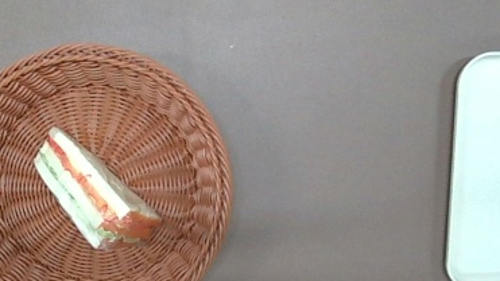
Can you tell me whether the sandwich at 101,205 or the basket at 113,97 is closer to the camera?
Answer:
sandwich
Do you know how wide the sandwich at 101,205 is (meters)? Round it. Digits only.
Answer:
0.06
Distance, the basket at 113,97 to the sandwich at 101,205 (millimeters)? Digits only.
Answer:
145
